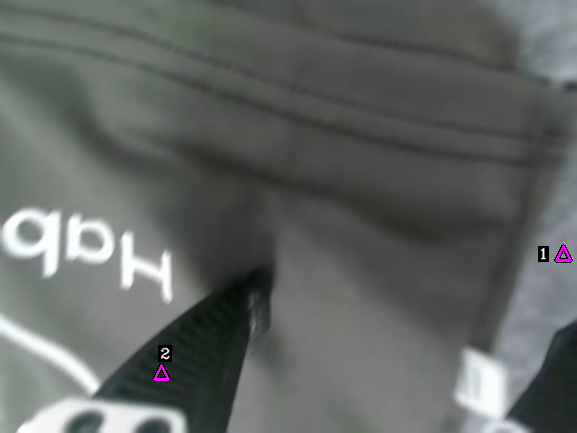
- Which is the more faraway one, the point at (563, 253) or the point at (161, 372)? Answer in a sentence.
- Comparing the point at (161, 372) and the point at (563, 253), the more distant object is the point at (563, 253).
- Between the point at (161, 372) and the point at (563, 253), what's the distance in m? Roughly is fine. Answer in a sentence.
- A string stretched from the point at (161, 372) to the point at (563, 253) would measure 0.13m.
